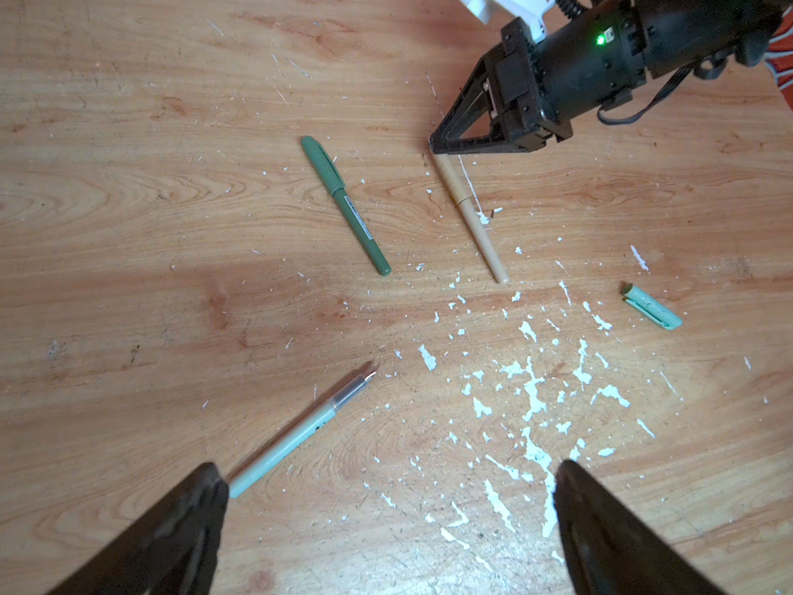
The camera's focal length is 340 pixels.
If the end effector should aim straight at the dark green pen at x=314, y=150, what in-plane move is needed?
2.3 inches left; 2.0 inches up
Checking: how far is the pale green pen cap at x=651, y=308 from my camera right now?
12.9 inches
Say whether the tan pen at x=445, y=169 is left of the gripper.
no
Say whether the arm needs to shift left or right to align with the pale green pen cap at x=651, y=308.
right
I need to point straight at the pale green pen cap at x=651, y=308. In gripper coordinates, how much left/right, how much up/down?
10.2 inches right; 3.0 inches down
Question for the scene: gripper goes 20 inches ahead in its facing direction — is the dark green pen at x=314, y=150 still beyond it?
no
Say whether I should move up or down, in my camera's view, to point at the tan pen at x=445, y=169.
up
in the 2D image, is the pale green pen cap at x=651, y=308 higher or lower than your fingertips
higher
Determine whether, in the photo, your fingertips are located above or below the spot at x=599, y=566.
above
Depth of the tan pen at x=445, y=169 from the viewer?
13.2 inches
